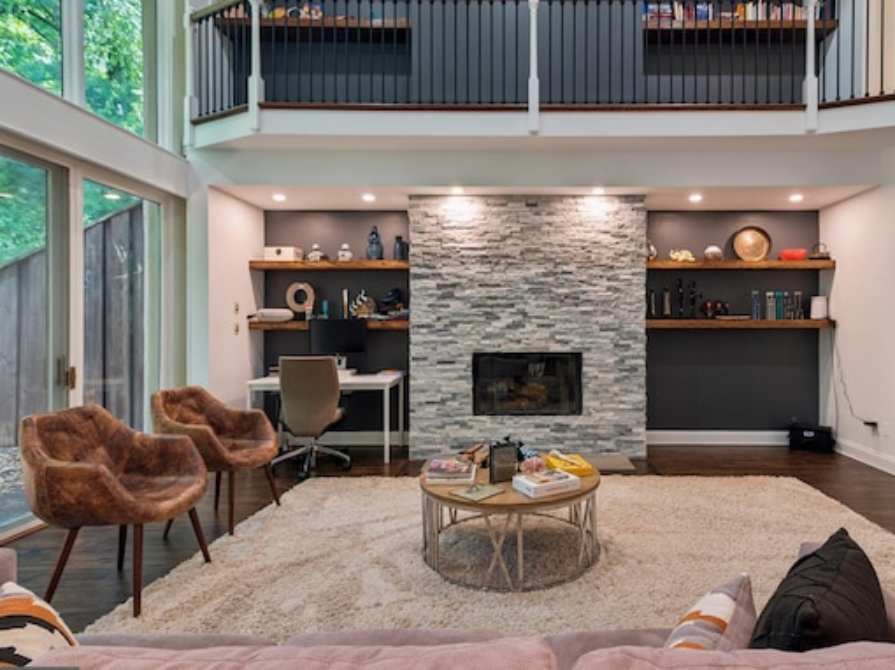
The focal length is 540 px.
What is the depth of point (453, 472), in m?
2.775
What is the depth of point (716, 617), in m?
0.985
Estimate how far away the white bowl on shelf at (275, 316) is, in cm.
512.5
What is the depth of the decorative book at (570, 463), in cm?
291.2
